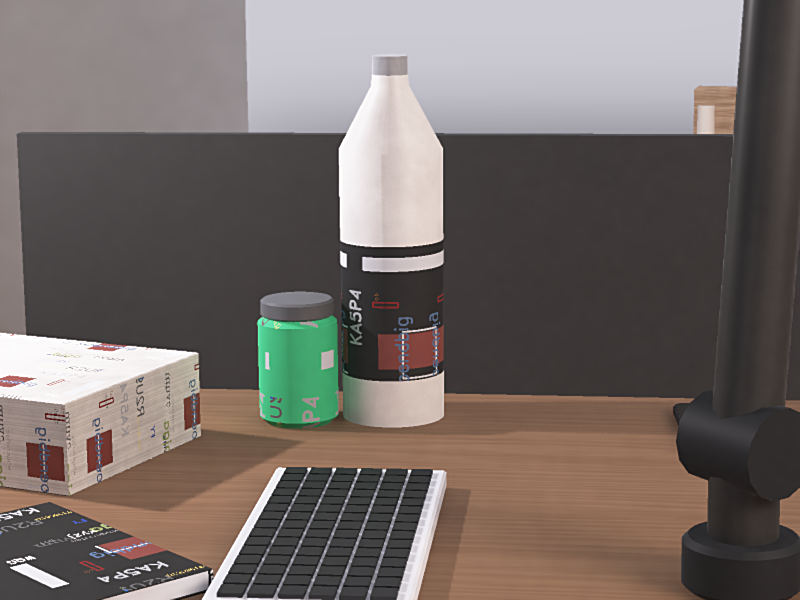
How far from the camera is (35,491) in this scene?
4.831 ft

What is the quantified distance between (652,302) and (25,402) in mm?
819

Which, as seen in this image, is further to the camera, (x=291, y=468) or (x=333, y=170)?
(x=333, y=170)

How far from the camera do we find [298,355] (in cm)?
163.0

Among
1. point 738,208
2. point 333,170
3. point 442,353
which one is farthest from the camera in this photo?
point 333,170

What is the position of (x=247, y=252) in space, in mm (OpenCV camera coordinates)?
(-165, -51, 2107)

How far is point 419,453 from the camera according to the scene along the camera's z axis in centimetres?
156.8

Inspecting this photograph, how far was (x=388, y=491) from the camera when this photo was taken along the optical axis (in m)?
1.405

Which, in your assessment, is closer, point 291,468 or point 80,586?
point 80,586

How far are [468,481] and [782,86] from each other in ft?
1.478

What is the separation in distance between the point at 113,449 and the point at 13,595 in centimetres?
31.5

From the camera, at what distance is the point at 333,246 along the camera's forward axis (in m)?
2.094

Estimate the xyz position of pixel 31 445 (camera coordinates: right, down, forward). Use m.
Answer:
(-0.278, 0.110, 1.466)

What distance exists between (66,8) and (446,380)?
11.725 feet

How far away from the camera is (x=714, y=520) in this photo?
1228 millimetres

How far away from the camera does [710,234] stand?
2042mm

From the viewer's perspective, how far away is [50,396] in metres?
1.467

